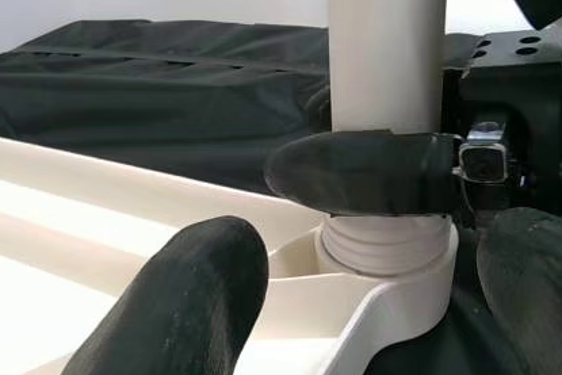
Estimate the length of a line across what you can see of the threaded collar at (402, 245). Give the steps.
Actual span ≈ 4.4 cm
Edges: (324, 247), (447, 245)
Span in the image = √((447 − 324)² + (247 − 245)²) = 123 px
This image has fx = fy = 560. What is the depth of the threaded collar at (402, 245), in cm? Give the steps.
Distance from the camera = focal length × actual span ÷ span in the image = 560 × 4.4 ÷ 123 = 20.0 cm
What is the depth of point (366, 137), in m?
0.16
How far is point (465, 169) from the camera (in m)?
0.15
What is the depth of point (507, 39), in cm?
16.8
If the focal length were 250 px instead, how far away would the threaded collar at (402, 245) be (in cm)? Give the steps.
Distance from the camera = focal length × actual span ÷ span in the image = 250 × 4.4 ÷ 123 = 8.9 cm
